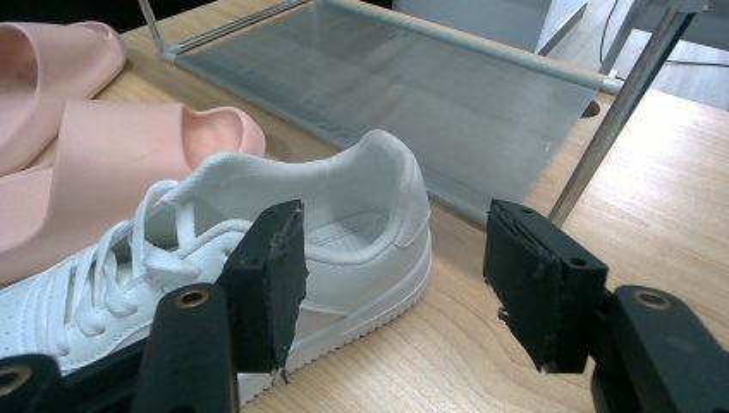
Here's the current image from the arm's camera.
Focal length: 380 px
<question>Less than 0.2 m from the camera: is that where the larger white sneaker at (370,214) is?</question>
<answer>No</answer>
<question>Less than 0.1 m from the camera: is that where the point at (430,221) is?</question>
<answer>No</answer>
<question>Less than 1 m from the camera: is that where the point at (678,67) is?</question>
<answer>No</answer>
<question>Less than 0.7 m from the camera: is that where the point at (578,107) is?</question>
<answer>Yes</answer>
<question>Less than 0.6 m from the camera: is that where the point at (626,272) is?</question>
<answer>Yes</answer>
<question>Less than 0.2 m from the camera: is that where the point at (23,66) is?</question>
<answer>No</answer>
